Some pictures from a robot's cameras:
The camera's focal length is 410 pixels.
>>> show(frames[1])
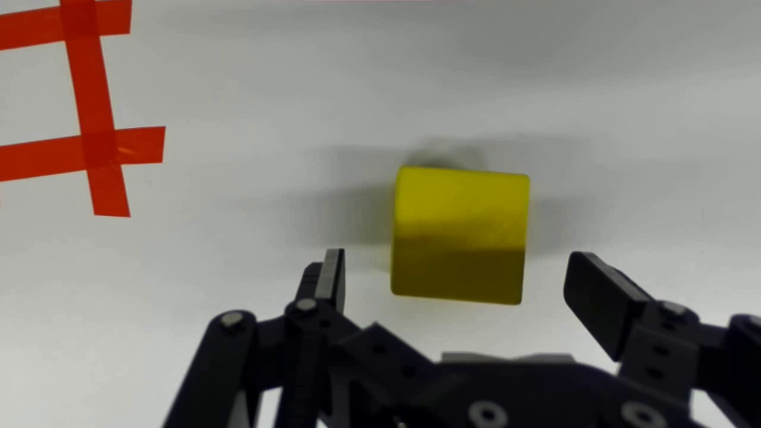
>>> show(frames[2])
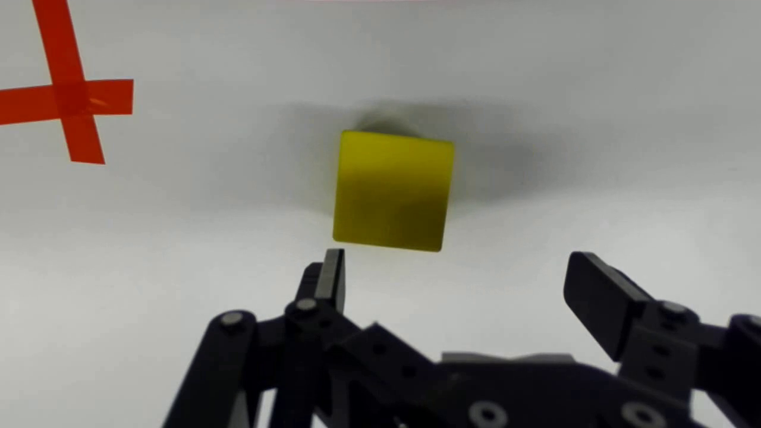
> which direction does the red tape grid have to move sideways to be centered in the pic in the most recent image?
Right
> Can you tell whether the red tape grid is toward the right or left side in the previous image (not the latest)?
Left
